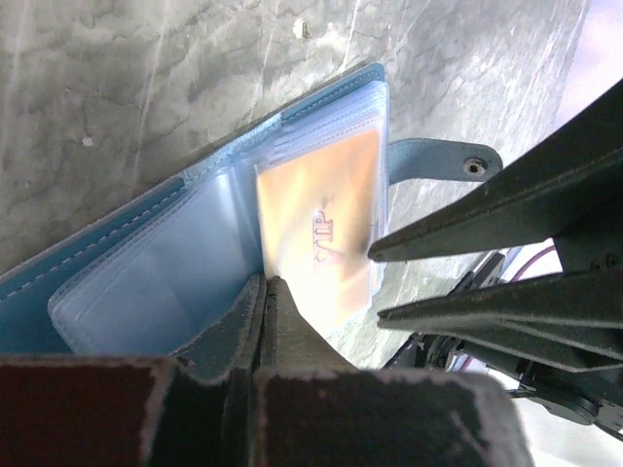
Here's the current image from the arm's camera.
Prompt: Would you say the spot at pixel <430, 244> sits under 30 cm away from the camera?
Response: yep

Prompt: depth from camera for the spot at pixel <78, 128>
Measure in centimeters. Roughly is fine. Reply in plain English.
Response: That's 9 cm.

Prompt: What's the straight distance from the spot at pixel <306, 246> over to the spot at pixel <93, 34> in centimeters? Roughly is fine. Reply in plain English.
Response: Roughly 9 cm.

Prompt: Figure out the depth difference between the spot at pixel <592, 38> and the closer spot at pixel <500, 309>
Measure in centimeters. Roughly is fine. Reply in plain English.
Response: Roughly 38 cm.

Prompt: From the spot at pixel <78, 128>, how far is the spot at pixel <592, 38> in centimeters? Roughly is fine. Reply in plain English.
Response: Around 60 cm.

